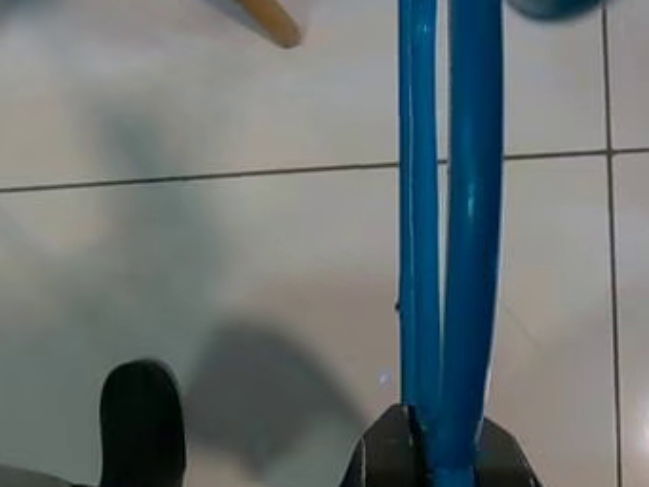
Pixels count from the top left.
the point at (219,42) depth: 66 cm
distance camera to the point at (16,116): 70 cm
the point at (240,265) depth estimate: 63 cm
